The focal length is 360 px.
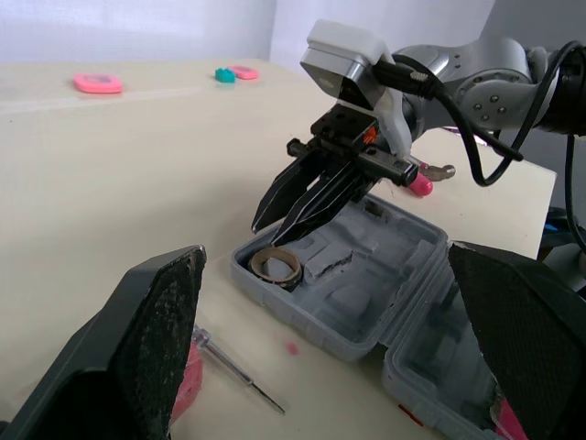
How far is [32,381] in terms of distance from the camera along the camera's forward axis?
18.3cm

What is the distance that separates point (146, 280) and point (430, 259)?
288 millimetres

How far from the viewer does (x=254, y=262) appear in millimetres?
265

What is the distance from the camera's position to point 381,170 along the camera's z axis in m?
0.221

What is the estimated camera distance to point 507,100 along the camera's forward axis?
246 millimetres

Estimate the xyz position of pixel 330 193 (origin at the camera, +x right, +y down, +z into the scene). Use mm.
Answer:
(23, -18, 234)

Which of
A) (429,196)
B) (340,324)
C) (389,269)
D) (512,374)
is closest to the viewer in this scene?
(512,374)

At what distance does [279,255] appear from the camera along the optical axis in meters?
0.281

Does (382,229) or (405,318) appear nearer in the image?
(405,318)

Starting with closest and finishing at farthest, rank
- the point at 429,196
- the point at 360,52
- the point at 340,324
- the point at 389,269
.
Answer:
the point at 360,52
the point at 340,324
the point at 389,269
the point at 429,196

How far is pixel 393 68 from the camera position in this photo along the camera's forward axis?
183mm

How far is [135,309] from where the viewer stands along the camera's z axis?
0.063 m

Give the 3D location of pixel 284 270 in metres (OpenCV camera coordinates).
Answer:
(-0.009, 0.037, 0.272)

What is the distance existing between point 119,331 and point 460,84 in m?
0.267

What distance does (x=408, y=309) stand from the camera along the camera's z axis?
259mm

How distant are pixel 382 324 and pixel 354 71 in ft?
0.506

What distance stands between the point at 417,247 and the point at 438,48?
16.7 cm

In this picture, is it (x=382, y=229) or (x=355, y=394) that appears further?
(x=382, y=229)

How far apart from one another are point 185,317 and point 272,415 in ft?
0.441

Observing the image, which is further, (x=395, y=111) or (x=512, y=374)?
(x=395, y=111)

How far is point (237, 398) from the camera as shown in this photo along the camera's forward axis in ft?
0.646

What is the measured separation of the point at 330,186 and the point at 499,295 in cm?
16.3

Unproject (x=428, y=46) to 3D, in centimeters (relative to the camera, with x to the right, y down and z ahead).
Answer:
(9.8, -13.1, 26.5)
